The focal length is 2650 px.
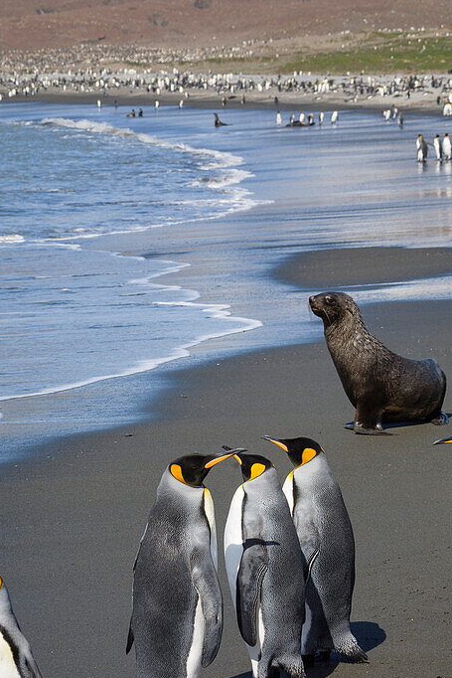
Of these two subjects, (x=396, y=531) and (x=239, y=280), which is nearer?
(x=396, y=531)

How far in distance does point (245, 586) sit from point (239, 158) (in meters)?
56.6

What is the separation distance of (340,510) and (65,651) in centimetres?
111

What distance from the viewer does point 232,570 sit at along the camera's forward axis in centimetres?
910

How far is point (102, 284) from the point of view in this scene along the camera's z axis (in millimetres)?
29079

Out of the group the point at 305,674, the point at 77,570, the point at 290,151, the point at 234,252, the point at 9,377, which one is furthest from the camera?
the point at 290,151

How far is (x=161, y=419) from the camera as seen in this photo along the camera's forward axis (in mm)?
16602

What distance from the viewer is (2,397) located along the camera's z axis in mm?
18795

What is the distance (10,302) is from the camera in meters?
27.6

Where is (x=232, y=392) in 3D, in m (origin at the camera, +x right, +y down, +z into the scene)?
(0.05, 0.36, 17.79)

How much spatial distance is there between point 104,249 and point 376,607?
84.6ft

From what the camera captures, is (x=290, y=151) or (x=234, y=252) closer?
(x=234, y=252)

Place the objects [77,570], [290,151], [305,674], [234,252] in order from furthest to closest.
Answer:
[290,151] > [234,252] > [77,570] > [305,674]

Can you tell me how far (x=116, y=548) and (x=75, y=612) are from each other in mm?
1567

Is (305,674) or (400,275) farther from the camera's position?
(400,275)

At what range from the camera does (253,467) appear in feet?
29.6

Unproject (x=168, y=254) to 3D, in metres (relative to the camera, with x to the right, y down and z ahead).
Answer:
(-0.72, -1.05, 33.27)

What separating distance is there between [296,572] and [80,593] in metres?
1.90

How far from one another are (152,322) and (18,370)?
3.44 metres

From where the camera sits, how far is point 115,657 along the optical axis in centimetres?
938

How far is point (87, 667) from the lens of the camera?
30.2 ft

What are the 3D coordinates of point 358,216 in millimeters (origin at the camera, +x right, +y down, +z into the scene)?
(1885, -1750, 37847)

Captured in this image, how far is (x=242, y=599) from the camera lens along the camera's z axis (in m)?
8.64
